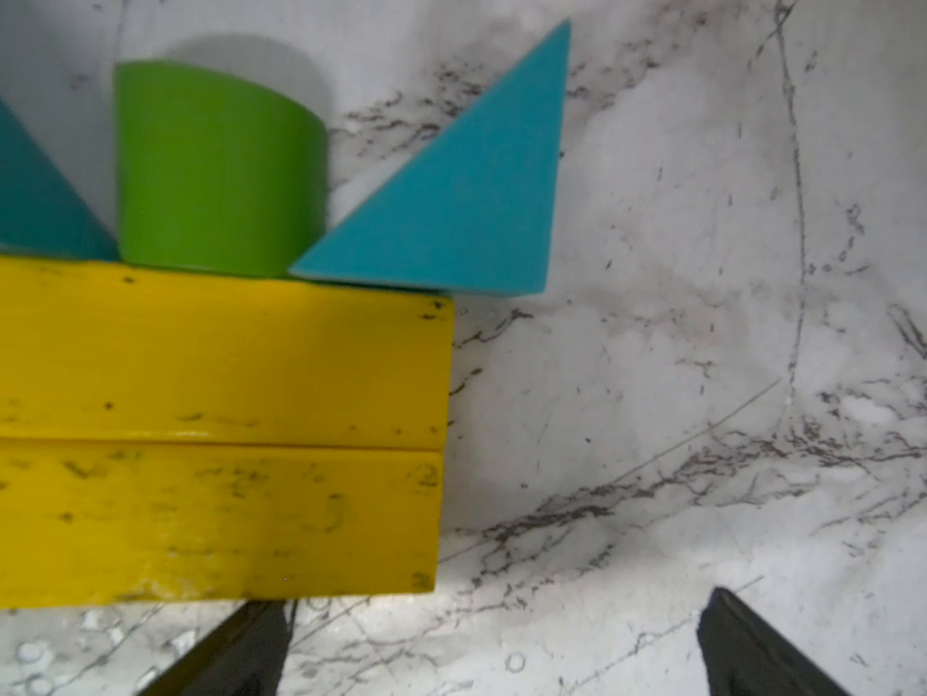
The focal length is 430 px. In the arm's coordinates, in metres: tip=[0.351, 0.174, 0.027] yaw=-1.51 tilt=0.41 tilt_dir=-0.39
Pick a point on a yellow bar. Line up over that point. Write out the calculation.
Yellow bar: at (40, 349)
Where the gripper would land: (490, 583)
Error right in the image ≈ -0.080 m
Error up in the image ≈ 0.056 m
Image right, in the arm's axes = (cos(yaw), sin(yaw)) = (cos(-1.51), sin(-1.51)) = (0.061, -0.998)
Image up, in the arm's axes = (-sin(yaw), cos(yaw)) = (0.998, 0.061)
Move = error right * image right + error up * image up = -0.080 * (0.061, -0.998) + 0.056 * (0.998, 0.061) = (0.051, 0.083) m
New position = tip + move = (0.351, 0.174) + (0.051, 0.083) = (0.402, 0.257) m
Distance to move = sqrt(0.051^2 + 0.083^2) = 0.097 m
Lined up already (within 0.02 m)? 0.097 >= 0.02, so no
